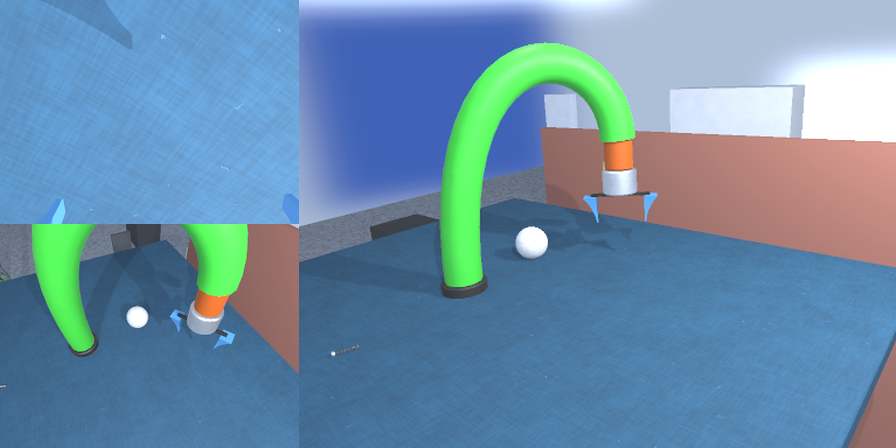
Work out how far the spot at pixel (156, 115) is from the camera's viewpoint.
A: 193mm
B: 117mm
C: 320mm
A

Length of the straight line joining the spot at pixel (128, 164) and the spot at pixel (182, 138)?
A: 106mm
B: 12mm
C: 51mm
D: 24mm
C

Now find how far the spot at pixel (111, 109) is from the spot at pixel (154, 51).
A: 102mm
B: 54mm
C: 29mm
B

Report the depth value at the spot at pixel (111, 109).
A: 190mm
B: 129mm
A

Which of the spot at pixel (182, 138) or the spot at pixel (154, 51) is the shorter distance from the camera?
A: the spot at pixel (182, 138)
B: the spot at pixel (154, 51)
B

